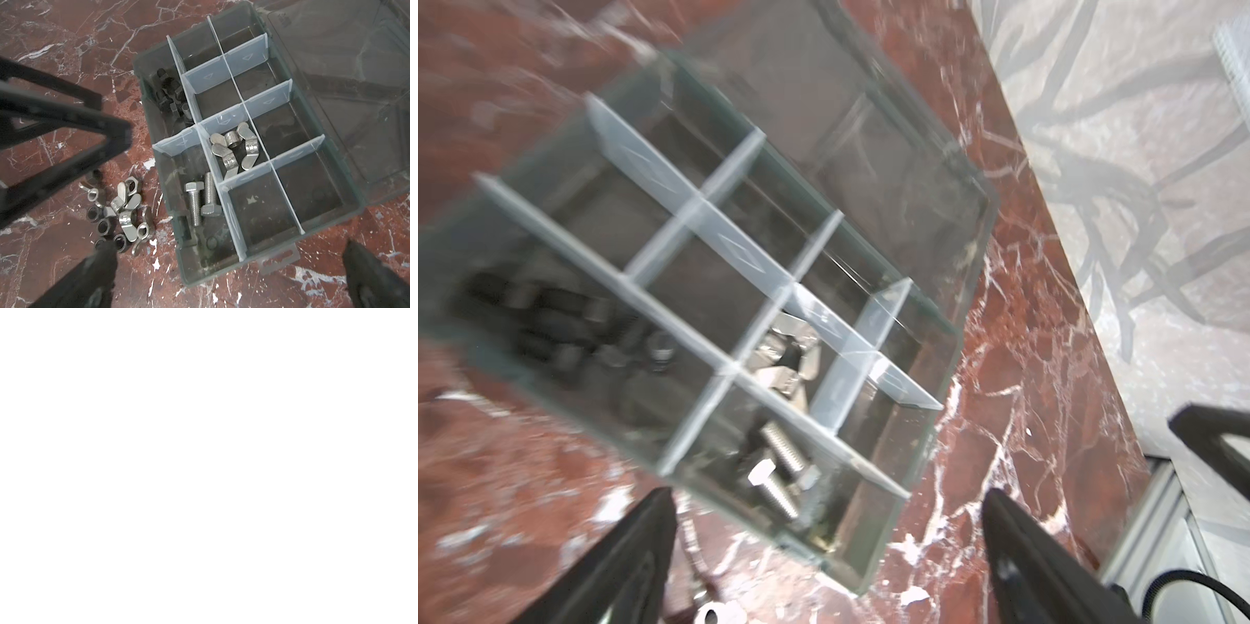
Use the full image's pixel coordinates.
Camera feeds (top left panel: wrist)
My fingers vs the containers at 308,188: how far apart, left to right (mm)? Maybe 101 mm right.
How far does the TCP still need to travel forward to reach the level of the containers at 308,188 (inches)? Estimated 6 in.
